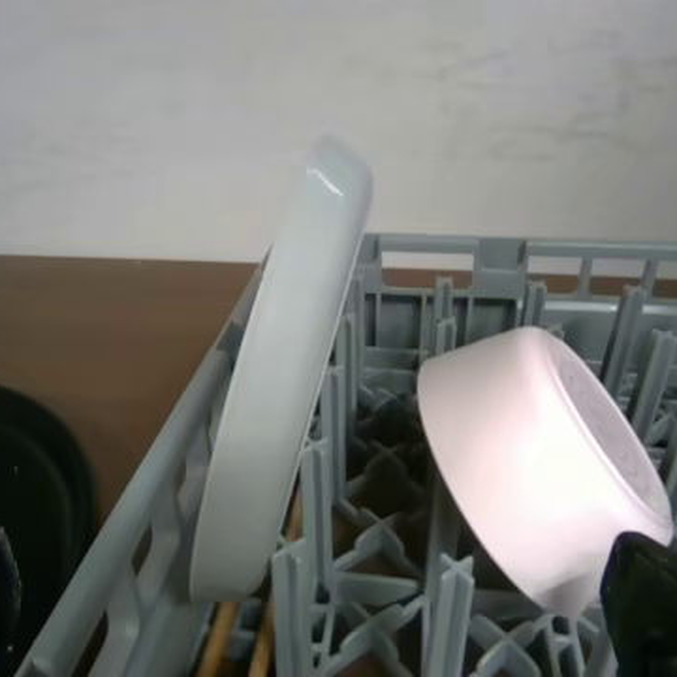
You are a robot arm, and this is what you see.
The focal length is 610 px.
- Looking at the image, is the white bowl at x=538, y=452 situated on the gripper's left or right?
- right
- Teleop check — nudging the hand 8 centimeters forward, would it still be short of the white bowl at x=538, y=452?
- yes
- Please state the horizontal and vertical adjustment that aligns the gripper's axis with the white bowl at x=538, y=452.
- 8.2 centimeters right and 5.4 centimeters down
